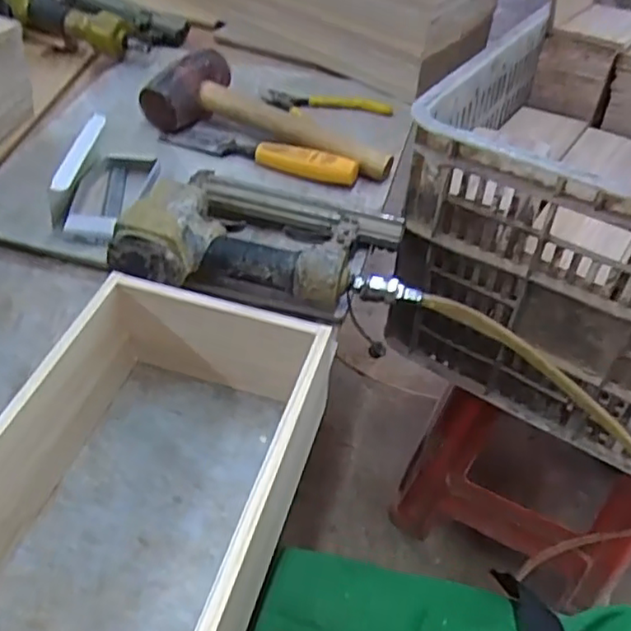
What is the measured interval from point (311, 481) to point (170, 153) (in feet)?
2.23

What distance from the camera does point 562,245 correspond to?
22.60 inches

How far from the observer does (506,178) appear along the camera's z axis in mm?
564

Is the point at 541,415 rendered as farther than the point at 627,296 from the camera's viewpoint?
Yes

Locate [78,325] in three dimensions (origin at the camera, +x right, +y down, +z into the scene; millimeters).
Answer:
(-163, 7, 433)

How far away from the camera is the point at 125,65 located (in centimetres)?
81.7

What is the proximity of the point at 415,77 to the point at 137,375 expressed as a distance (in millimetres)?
488

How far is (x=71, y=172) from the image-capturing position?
0.57m

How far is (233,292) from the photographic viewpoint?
56.5 centimetres

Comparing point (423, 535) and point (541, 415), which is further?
point (423, 535)

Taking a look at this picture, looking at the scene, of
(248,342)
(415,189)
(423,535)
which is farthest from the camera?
(423,535)

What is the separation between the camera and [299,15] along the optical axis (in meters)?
0.83

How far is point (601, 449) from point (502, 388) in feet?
0.39

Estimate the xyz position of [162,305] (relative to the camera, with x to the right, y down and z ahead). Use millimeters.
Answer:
(-108, -7, 448)

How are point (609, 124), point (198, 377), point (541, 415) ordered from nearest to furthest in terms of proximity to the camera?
point (198, 377) < point (541, 415) < point (609, 124)

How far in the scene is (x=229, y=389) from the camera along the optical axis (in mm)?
495

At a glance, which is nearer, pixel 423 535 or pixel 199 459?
pixel 199 459

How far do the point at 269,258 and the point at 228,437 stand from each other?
5.99 inches

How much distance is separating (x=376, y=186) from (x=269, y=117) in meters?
0.15

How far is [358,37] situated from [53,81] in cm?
39.6

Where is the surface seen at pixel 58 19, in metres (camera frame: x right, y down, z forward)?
(-0.340, -0.391, 0.833)

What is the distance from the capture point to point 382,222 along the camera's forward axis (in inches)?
23.61

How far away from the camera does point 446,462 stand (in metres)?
0.97
